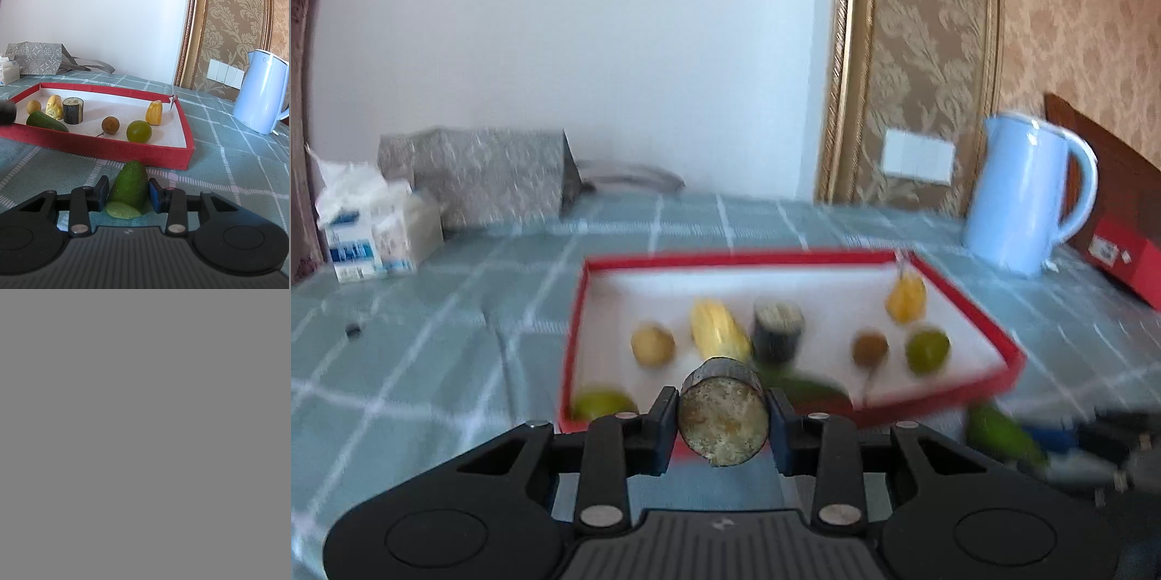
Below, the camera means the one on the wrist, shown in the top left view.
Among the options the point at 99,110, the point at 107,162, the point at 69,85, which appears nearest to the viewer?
the point at 107,162

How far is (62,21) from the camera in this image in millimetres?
618

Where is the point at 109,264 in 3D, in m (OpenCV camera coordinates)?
(-0.010, 0.036, 0.040)

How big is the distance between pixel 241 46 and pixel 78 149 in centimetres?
75.5

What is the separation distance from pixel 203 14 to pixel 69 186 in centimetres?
73.9

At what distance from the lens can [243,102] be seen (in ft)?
1.382

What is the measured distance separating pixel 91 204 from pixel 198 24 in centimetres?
72.2

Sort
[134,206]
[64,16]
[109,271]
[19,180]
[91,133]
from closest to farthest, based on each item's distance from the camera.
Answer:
[109,271] < [134,206] < [19,180] < [91,133] < [64,16]

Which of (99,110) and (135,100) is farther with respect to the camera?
(135,100)

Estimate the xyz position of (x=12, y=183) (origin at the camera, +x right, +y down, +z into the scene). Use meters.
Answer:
(-0.145, 0.045, 0.137)

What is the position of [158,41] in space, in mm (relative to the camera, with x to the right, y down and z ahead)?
(77, -474, 663)

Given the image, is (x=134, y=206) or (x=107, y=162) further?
(x=107, y=162)

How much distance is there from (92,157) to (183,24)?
0.688 metres

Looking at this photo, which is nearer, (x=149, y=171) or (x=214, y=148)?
(x=149, y=171)

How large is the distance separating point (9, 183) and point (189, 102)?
466mm

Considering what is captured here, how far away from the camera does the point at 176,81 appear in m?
0.663

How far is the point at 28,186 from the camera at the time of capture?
0.465ft

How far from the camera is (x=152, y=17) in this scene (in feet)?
1.966

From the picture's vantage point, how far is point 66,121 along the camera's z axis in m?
0.248

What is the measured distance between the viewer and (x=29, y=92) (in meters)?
0.283

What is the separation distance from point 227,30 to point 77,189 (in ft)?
2.540

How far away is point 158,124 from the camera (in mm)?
287

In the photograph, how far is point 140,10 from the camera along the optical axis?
58.3 cm
